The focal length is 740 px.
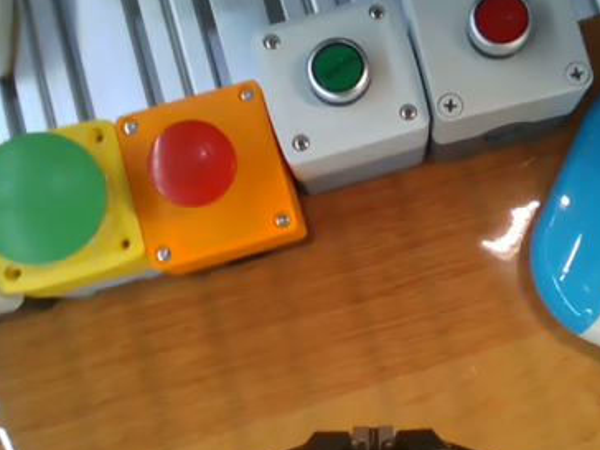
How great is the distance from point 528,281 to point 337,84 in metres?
0.15

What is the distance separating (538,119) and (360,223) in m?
0.11

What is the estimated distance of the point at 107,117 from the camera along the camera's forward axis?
0.44 metres

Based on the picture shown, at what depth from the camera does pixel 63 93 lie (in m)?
0.45

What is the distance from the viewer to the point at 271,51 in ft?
1.17

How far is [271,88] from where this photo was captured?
0.35 m

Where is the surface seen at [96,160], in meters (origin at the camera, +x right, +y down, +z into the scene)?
(-0.095, -0.030, 0.368)

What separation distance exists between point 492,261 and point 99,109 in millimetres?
239

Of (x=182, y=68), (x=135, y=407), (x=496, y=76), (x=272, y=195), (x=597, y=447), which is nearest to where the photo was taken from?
(x=496, y=76)

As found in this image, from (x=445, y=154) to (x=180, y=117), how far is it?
5.38 inches

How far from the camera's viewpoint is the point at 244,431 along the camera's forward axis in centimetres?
40.5

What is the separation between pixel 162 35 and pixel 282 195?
0.15 meters

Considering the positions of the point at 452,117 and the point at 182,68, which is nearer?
the point at 452,117

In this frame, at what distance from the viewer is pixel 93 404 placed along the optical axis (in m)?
0.42

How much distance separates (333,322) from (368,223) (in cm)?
5.8

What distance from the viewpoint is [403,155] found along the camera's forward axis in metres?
0.38

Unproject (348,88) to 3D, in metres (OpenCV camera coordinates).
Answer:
(0.022, -0.062, 0.338)

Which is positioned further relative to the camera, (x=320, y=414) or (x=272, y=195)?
(x=320, y=414)

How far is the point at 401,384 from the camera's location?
0.40 meters

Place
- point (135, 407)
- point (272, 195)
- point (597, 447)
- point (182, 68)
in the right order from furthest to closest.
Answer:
1. point (182, 68)
2. point (135, 407)
3. point (597, 447)
4. point (272, 195)

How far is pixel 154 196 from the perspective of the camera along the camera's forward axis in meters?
0.36

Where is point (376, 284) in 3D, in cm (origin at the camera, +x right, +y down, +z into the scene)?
(4.2, 3.3, 40.7)

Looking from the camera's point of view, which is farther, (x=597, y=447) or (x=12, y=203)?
(x=597, y=447)
